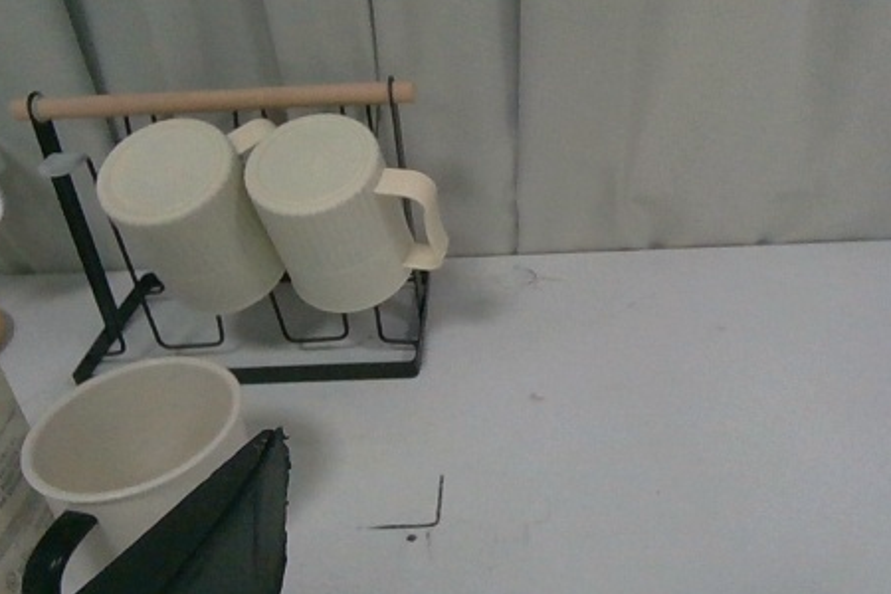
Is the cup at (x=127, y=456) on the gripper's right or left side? left
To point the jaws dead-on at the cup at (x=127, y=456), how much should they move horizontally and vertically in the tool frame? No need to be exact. left 8 inches, then down 9 inches
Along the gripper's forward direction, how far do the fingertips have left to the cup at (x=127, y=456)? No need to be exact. 9 inches
